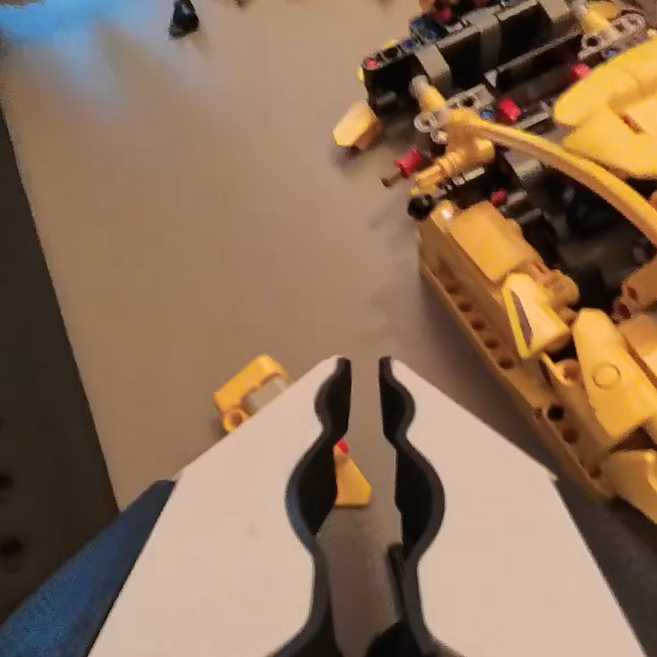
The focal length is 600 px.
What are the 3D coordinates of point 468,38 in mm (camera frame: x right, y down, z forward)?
(51, -97, 228)

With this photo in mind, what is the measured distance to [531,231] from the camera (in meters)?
0.170

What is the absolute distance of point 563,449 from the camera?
0.159 m

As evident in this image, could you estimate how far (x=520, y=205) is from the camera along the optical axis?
0.579ft

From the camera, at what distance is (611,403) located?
13.1cm

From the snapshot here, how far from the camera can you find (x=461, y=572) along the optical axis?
0.242 feet

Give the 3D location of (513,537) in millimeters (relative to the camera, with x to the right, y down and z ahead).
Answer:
(26, 30, 79)

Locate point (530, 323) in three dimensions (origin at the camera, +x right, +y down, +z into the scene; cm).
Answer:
(5.1, 0.1, 14.9)

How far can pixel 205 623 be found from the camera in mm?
69

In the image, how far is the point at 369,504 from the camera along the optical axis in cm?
17.5

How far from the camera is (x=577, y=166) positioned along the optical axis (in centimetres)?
14.3

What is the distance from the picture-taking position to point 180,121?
27.6 cm
